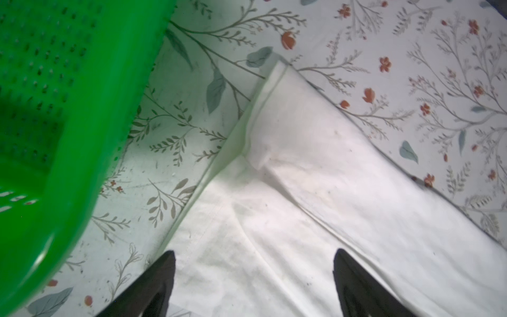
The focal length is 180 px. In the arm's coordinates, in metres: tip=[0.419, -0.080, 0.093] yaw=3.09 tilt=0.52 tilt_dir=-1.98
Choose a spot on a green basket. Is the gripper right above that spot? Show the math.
Green basket: at (80, 49)
Spot straight below the gripper: (235, 218)
Gap right in the image ~ -0.124 m
Gap up in the image ~ 0.135 m
Image right, in the arm's axes = (cos(yaw), sin(yaw)) = (cos(3.09), sin(3.09)) = (-0.999, 0.052)
Image up, in the arm's axes = (-sin(yaw), cos(yaw)) = (-0.052, -0.999)
Move = gap right * image right + gap up * image up = -0.124 * (-0.999, 0.052) + 0.135 * (-0.052, -0.999) = (0.117, -0.141) m
Goal = tip + move = (0.419, -0.080) + (0.117, -0.141) = (0.536, -0.221) m
Length of the move = sqrt(0.117**2 + (-0.141)**2) = 0.183 m
Lined up (within 0.02 m)? 0.183 >= 0.02, so no
